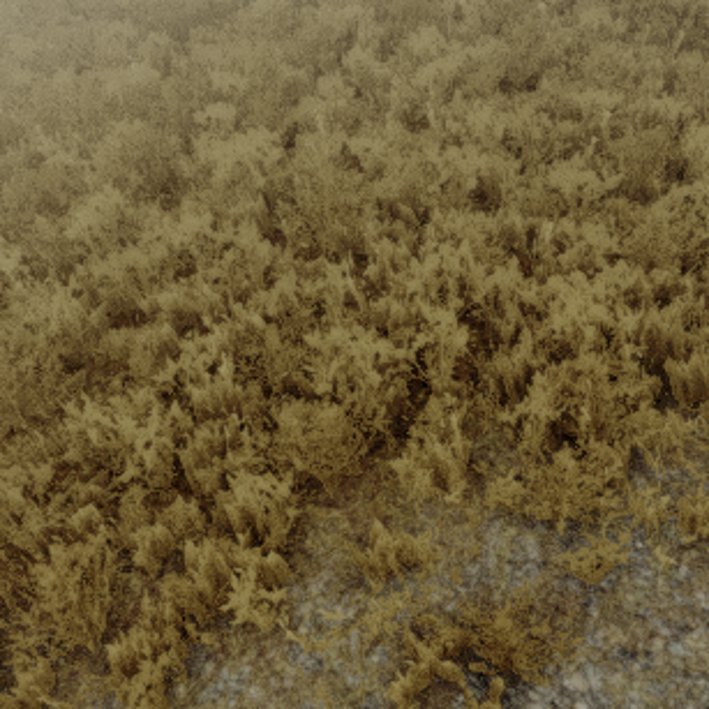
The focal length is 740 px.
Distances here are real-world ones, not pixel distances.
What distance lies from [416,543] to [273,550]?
818 mm

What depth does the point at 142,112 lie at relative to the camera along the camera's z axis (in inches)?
334

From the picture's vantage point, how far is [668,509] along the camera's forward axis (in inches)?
160

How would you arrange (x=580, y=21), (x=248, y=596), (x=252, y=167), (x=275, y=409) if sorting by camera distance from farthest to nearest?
(x=580, y=21)
(x=252, y=167)
(x=275, y=409)
(x=248, y=596)

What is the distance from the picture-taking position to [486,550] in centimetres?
405

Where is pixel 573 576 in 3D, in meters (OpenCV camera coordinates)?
(1.16, 1.16, 3.87)

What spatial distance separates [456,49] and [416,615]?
635cm

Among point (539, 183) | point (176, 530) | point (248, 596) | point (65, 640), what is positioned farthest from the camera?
point (539, 183)

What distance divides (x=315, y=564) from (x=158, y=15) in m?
8.20

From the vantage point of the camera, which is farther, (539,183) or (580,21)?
(580,21)

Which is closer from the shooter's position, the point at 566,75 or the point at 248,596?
the point at 248,596

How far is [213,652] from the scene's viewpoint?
3.88m

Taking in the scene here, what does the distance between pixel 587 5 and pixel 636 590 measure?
23.3ft

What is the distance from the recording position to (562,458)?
150 inches

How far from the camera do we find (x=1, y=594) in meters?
4.14

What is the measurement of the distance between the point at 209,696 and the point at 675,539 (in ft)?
8.39

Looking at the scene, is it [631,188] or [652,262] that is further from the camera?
[631,188]

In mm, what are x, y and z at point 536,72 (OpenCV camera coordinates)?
(2054, -3152, 8213)

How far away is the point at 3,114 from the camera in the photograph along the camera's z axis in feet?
26.5

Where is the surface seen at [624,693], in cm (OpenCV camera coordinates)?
(126, 158, 342)

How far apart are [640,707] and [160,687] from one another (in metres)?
2.24

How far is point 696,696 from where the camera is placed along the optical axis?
3.37m

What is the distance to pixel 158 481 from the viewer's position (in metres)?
4.96
